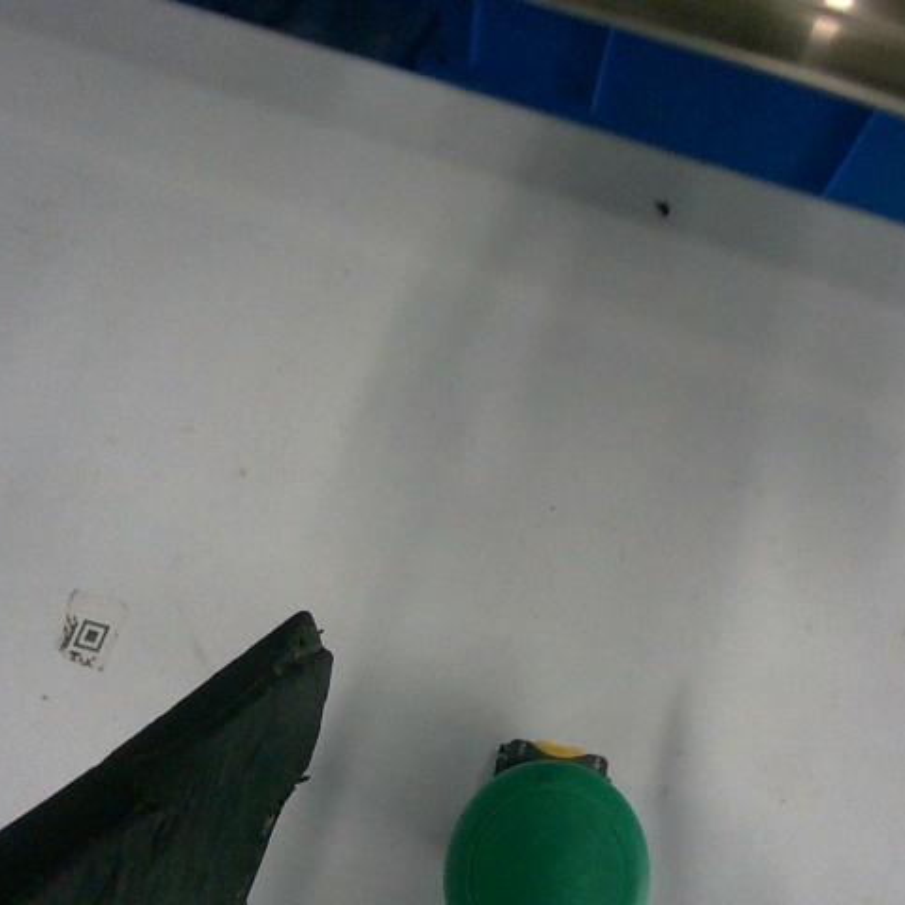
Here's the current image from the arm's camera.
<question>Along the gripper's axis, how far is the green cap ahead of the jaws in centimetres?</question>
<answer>0.8</answer>
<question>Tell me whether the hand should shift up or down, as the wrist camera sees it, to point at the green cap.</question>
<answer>down</answer>
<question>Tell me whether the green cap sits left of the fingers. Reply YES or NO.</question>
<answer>YES</answer>
